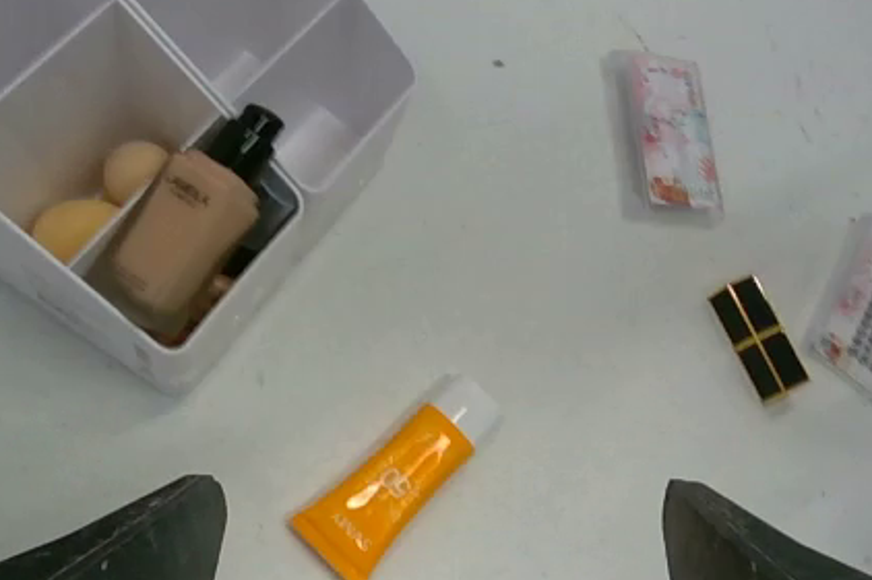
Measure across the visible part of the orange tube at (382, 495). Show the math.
Real size ≈ 11.6 cm
Endpoints: (321, 557), (486, 392)
Size in the image = sqrt((486 - 321)^2 + (557 - 392)^2) = 233 px
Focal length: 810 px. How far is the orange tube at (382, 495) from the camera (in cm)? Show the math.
Depth = focal length * real size / size in the image = 810 * 11.6 / 233 = 40.3 cm
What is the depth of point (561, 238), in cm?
47.9
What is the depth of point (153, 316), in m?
0.32
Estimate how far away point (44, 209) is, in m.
0.36
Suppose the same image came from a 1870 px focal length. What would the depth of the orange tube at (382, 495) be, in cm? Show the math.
Depth = focal length * real size / size in the image = 1870 * 11.6 / 233 = 93.1 cm
